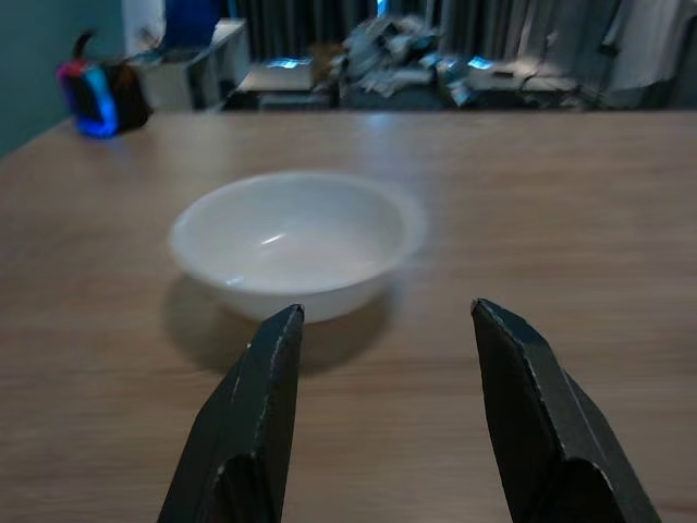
Input: How far into the scene is point (142,339), counting from the camera?
[a] 174 mm
[b] 257 mm
Output: [b]
Input: Looking at this photo, what's the depth of the bowl @ (297,243)?
[a] 183 mm
[b] 61 mm
[c] 316 mm
[d] 106 mm
Output: [c]
Input: Tell me if point (265,255) is nearer to the camera than 200 mm.
[a] No
[b] Yes
Output: [a]
